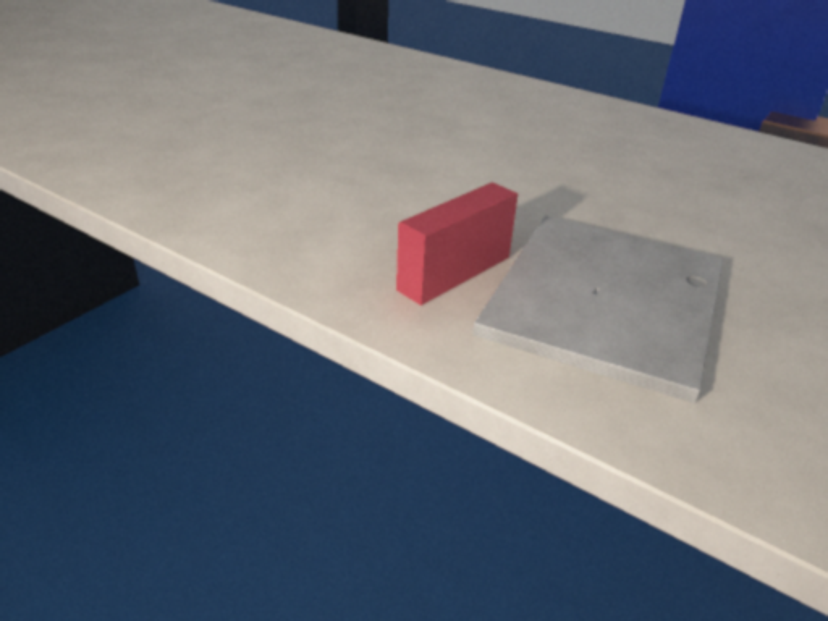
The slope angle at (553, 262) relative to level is 0 deg.
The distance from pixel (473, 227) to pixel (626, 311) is 137 mm.
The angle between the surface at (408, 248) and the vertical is 0 deg.
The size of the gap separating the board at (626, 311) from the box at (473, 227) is 10 mm.
